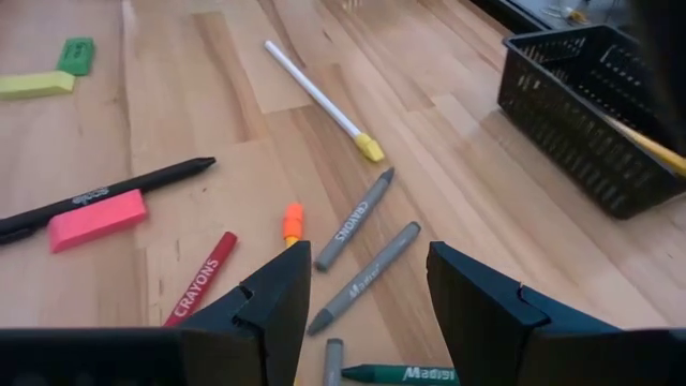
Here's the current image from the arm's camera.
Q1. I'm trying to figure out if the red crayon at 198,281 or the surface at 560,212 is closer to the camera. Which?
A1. red crayon at 198,281

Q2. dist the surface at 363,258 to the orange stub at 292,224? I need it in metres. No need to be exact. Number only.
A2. 0.04

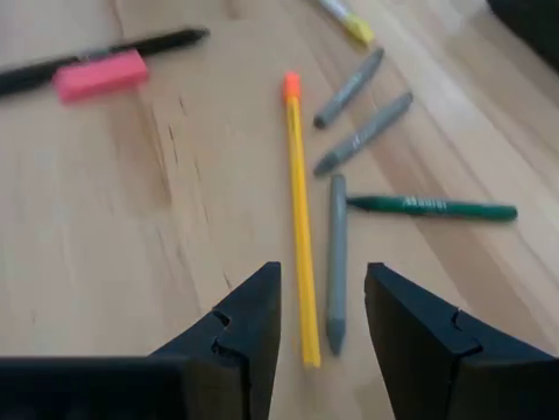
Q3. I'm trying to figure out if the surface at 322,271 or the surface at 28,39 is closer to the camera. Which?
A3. surface at 322,271

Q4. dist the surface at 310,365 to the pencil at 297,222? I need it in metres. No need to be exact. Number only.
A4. 0.06

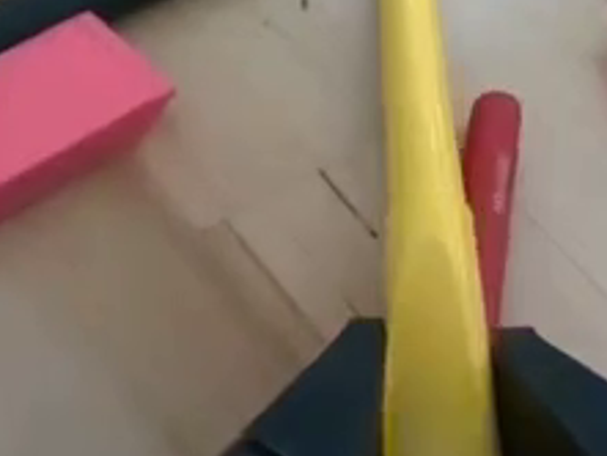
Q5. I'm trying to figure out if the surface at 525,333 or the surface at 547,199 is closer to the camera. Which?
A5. surface at 525,333

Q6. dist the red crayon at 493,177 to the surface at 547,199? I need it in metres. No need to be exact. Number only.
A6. 0.01

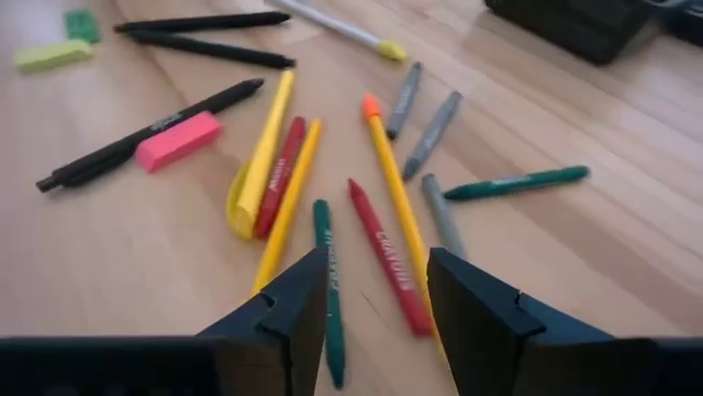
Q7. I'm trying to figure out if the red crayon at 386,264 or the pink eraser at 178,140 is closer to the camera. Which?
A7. red crayon

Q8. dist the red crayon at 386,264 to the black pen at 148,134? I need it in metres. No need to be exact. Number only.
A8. 0.16

